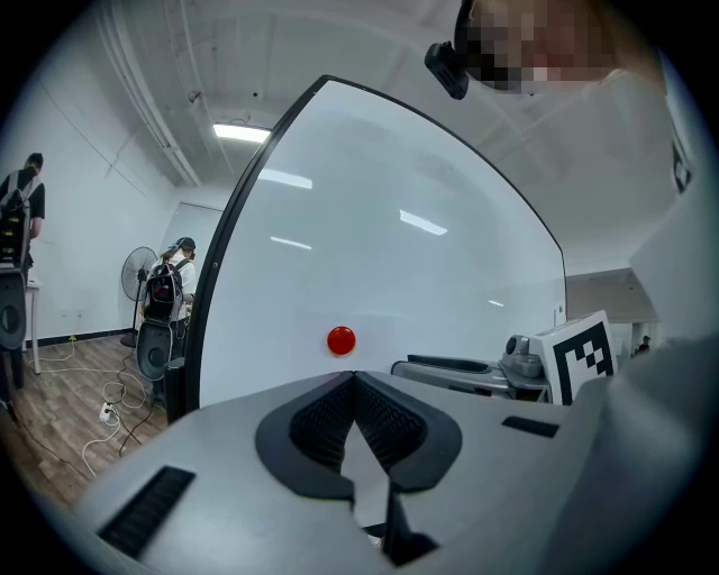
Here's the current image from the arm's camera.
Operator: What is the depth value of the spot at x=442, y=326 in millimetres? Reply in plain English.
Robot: I'd estimate 219 mm.
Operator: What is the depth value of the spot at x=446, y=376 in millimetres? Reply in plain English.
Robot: I'd estimate 117 mm.
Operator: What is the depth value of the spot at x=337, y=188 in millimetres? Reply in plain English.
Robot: I'd estimate 195 mm.
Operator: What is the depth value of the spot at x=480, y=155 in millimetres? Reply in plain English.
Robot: I'd estimate 317 mm.
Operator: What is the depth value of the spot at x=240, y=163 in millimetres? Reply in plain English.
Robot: I'd estimate 2001 mm.
